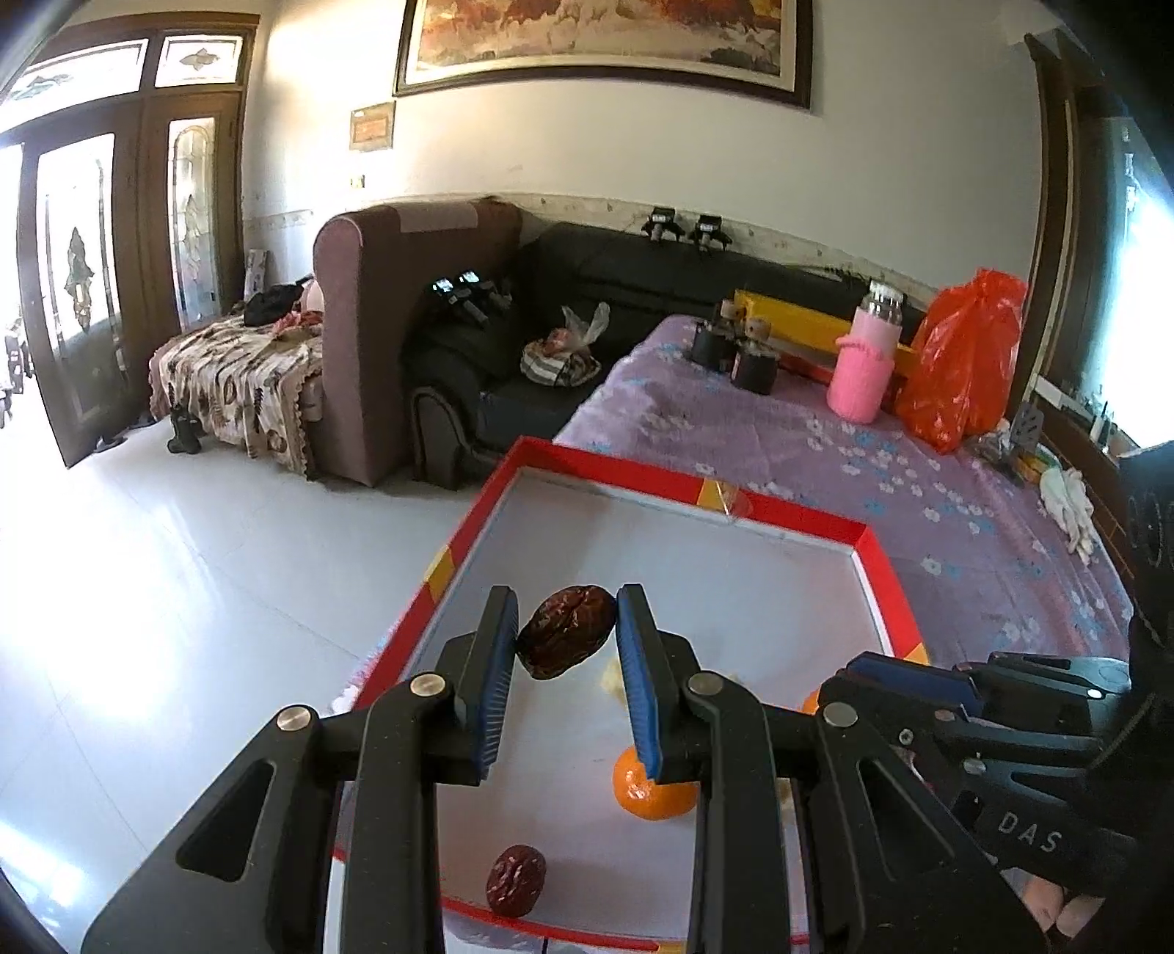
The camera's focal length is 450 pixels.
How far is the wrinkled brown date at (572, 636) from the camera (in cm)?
12.0
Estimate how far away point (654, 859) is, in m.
0.121
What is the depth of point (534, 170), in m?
1.653
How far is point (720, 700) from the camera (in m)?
0.071
